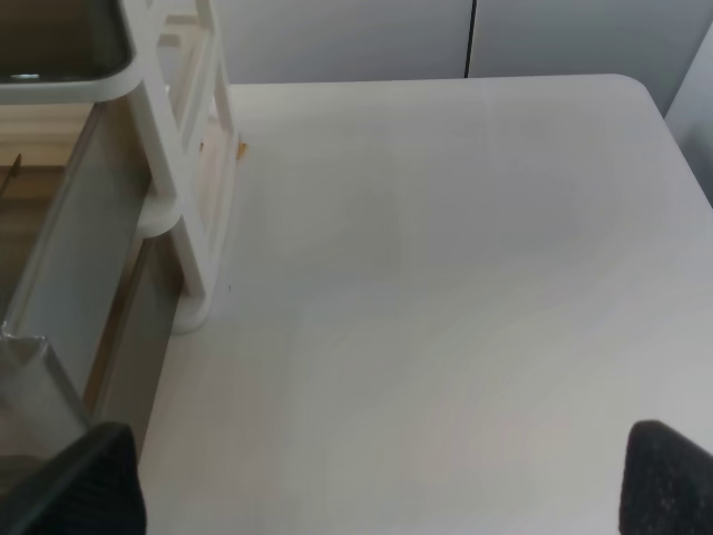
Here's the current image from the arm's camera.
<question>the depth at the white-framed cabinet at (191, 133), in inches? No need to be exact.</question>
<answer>Approx. 16 in.</answer>
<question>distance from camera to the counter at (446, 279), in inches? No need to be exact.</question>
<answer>Approx. 18 in.</answer>
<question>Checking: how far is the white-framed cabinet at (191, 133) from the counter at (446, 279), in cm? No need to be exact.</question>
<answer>Approx. 20 cm.</answer>
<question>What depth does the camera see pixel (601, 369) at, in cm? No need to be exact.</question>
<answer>Approx. 42 cm.</answer>
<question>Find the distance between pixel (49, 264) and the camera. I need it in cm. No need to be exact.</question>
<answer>Approx. 26 cm.</answer>
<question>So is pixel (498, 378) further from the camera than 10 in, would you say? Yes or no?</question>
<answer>Yes.</answer>
